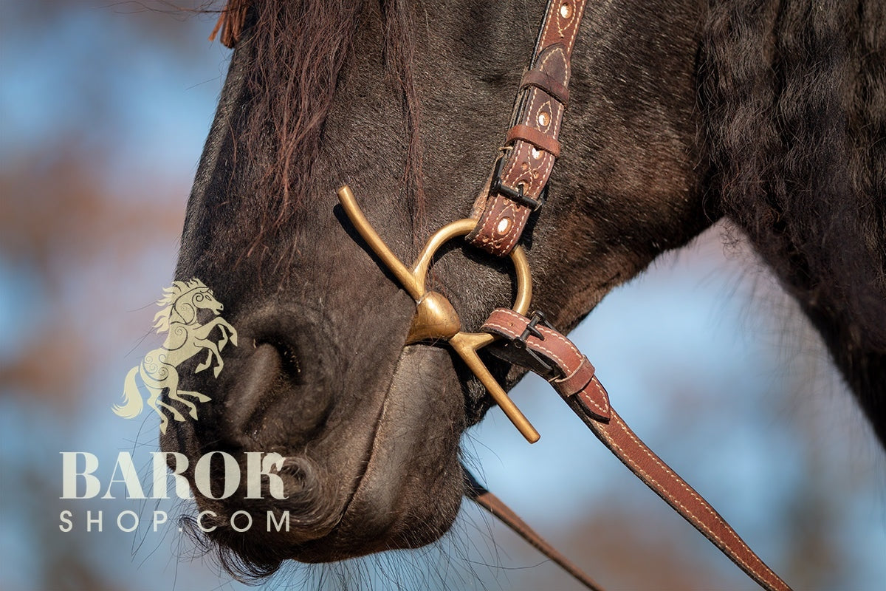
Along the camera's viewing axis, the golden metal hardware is 0.627 metres out.
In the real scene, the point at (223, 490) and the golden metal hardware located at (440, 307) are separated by 0.139 metres, point to point.
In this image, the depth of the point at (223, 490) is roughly 0.602 metres.
